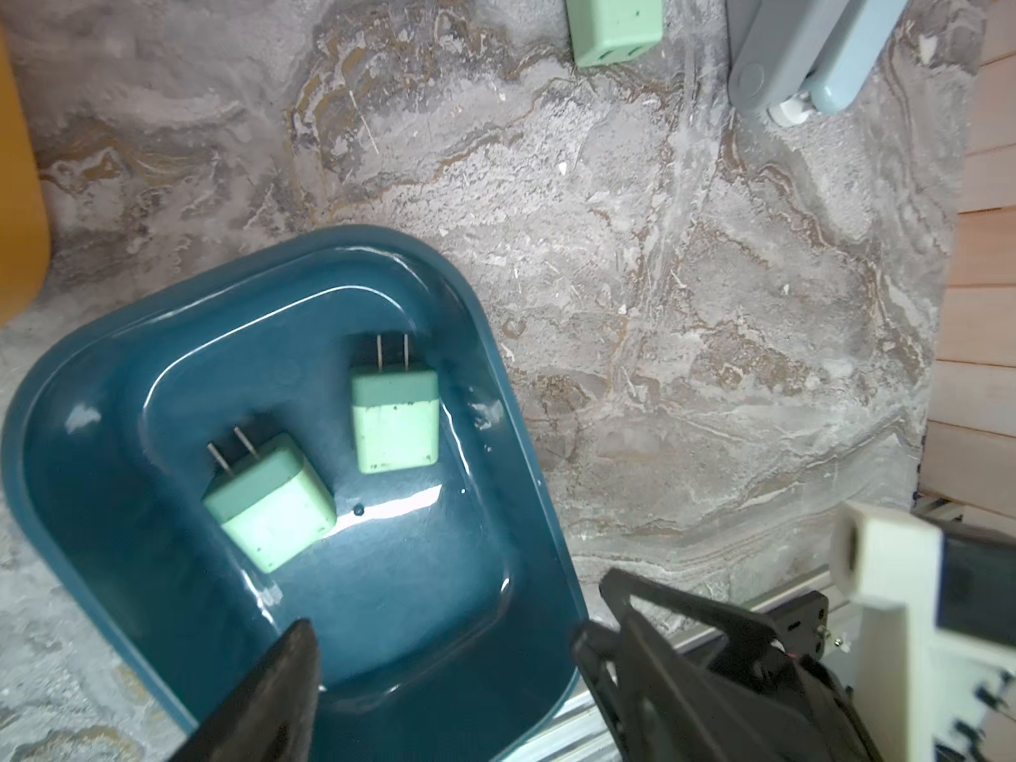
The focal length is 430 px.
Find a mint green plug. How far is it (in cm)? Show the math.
Location: (615, 27)
Endpoints: (571, 33), (662, 33)
Span in the image = 662 - 571 = 91 px
Physical span ≈ 4.4 cm
Depth = focal length * physical span / span in the image = 430 * 4.4 / 91 = 20.8 cm
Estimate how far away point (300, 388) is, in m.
0.206
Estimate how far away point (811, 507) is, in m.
0.360
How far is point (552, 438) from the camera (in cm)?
26.1
